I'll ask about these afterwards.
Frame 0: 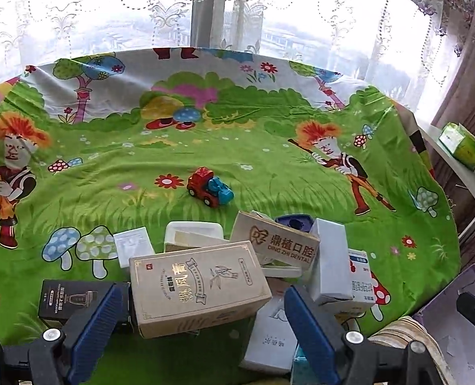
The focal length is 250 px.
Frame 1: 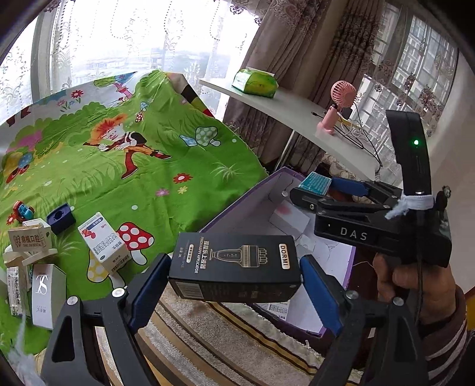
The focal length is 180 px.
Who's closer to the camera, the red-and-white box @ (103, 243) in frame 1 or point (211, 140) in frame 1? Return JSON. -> {"result": "red-and-white box @ (103, 243) in frame 1"}
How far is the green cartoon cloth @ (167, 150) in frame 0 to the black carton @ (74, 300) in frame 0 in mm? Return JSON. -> {"result_mm": 293}
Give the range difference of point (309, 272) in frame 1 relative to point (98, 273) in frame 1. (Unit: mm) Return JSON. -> {"result_mm": -84}
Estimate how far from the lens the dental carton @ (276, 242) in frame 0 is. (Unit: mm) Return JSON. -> {"result_mm": 216}
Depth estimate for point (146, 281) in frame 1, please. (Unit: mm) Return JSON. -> {"result_mm": 81}
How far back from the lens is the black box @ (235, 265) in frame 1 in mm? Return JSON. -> {"result_mm": 108}
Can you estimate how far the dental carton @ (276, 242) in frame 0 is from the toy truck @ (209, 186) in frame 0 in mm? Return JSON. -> {"result_mm": 133}
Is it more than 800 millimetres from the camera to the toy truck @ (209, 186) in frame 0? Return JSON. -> {"result": false}
